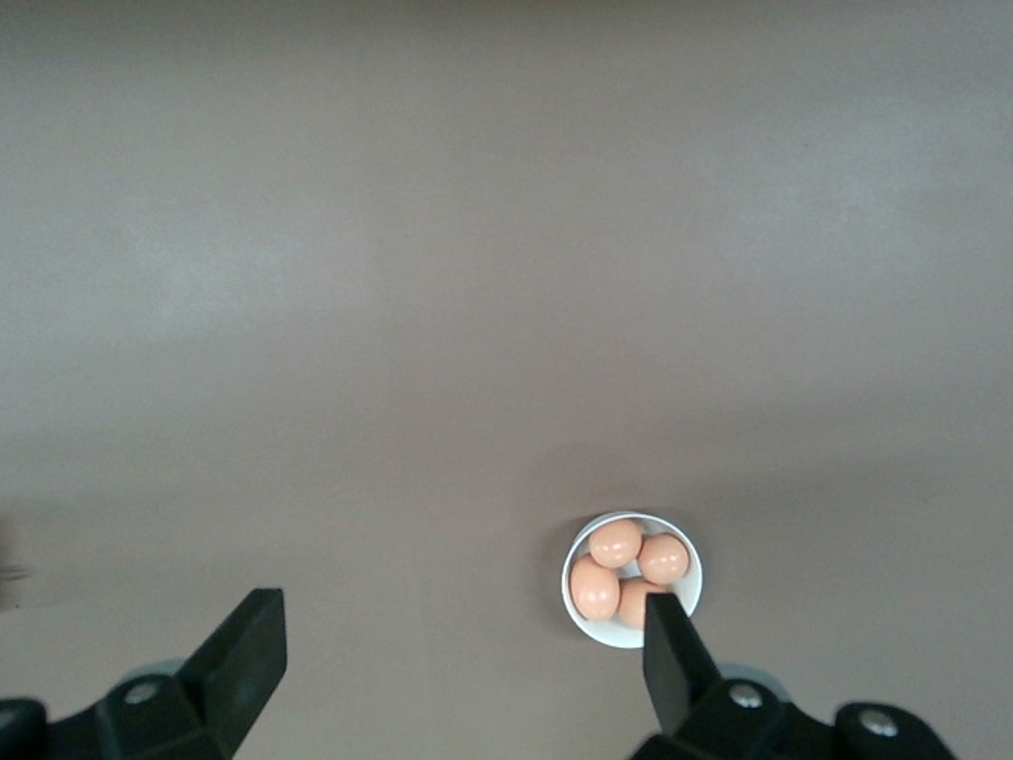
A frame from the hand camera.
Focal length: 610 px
What camera-frame translation would place the white bowl @ (x=610, y=632) exactly where the egg @ (x=592, y=581) is (left/right, up/down, forward/back)? Answer in cm.
1.6 to the left; 4.5 up; 0.5 back

Is the egg @ (x=592, y=581) narrow enough to go between the gripper's fingers at their full opening of 3 centimeters?
nope

